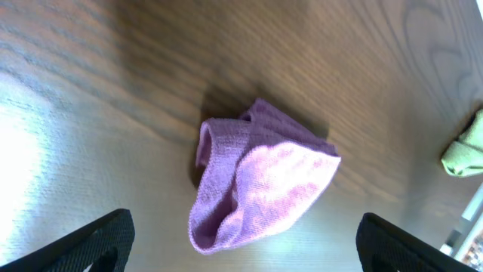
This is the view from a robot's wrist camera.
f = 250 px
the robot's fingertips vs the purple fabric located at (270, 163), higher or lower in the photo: Lower
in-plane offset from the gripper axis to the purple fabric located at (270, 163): Right: 0.024 metres; down: 0.041 metres
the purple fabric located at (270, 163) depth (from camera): 0.209 metres
